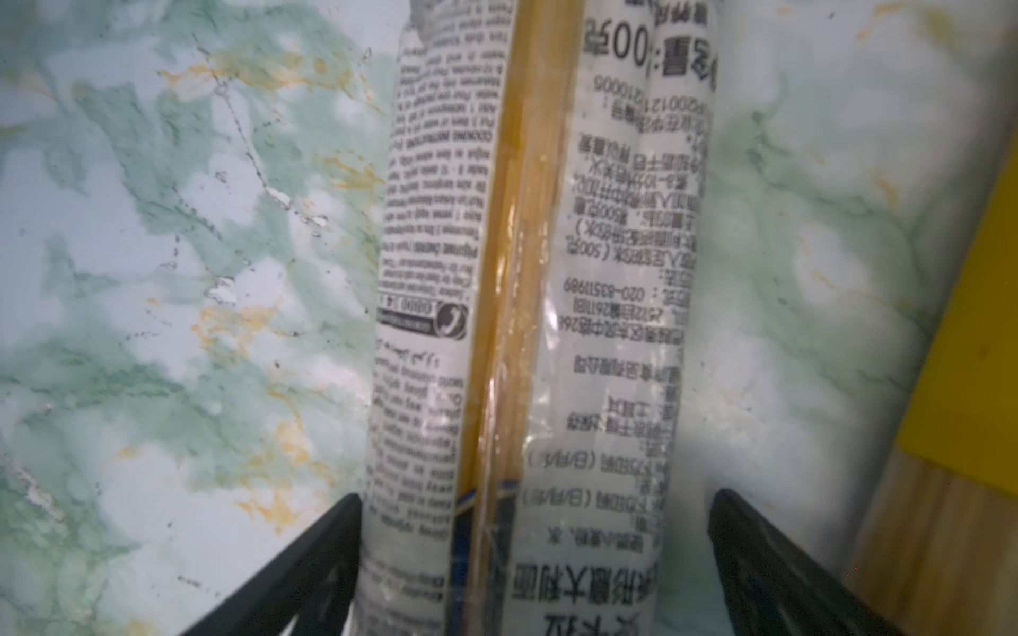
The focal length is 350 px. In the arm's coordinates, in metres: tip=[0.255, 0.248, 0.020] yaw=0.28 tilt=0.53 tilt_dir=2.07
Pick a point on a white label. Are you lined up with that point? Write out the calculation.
White label: pixel (581, 575)
Going straight down, the gripper lands at: (533, 510)
Gap right in the image ≈ 0.012 m
Gap up in the image ≈ 0.000 m
Image right, in the arm's axes = (cos(yaw), sin(yaw)) = (cos(0.28), sin(0.28)) = (0.961, 0.276)
Image up, in the arm's axes = (-sin(yaw), cos(yaw)) = (-0.276, 0.961)
Move = gap right * image right + gap up * image up = 0.012 * (0.961, 0.276) + 0.000 * (-0.276, 0.961) = (0.012, 0.003) m
New position = tip + move = (0.255, 0.248) + (0.012, 0.003) = (0.267, 0.251) m
Distance to move = sqrt(0.012^2 + 0.003^2) = 0.012 m
Lined up (within 0.02 m)? 0.012 < 0.02, so yes
